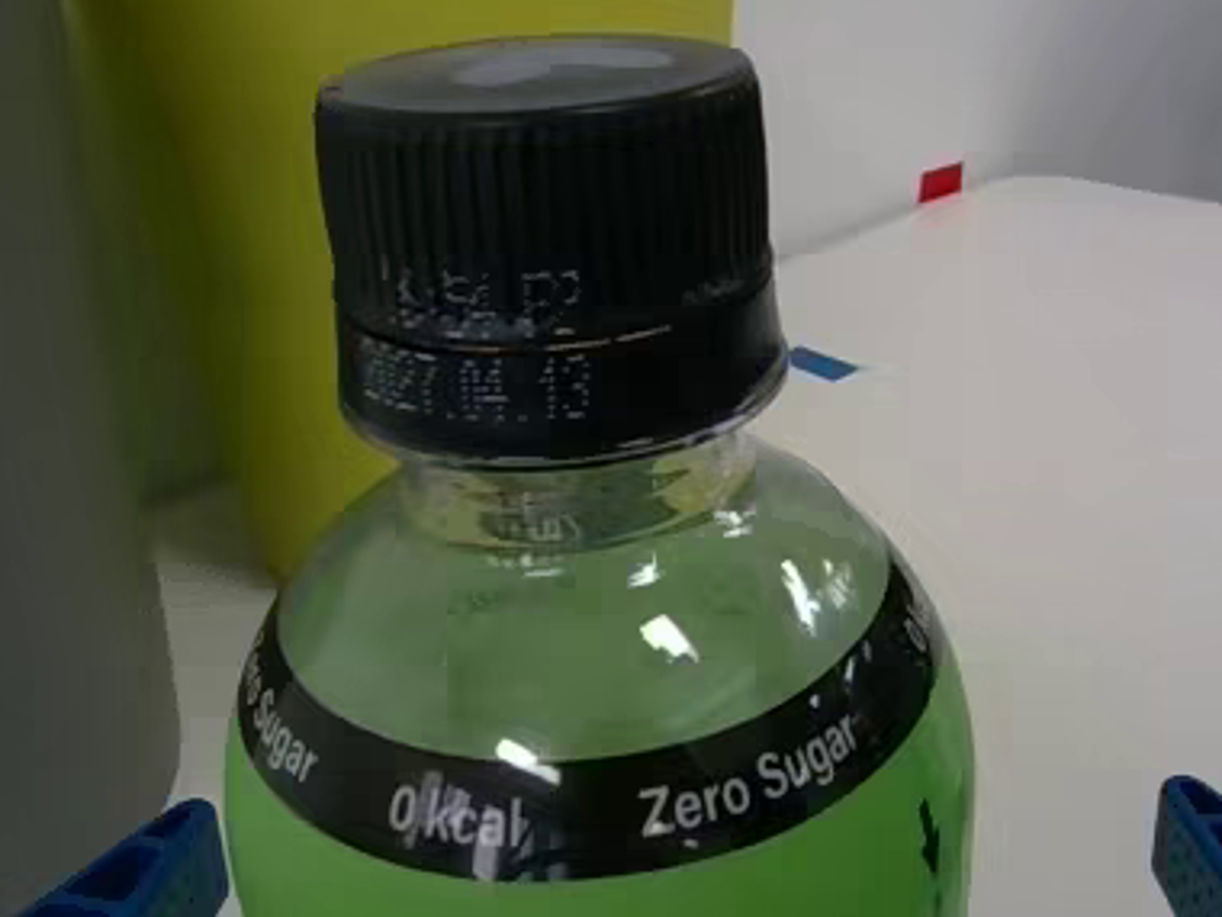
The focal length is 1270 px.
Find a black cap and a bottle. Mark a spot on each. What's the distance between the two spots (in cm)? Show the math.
Black cap: pixel (496, 249), depth ≈ 7.7 cm
Bottle: pixel (599, 863), depth ≈ 8.2 cm
Difference across the image ≈ 3.9 cm
Depth difference = 8.2 - 7.7 = 0.5 cm
Distance = √(difference across the image² + depth difference²) = √(3.9² + 0.5²) = 3.9 cm
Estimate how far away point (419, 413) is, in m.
0.084
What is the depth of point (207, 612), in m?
0.406
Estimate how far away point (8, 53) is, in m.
0.237
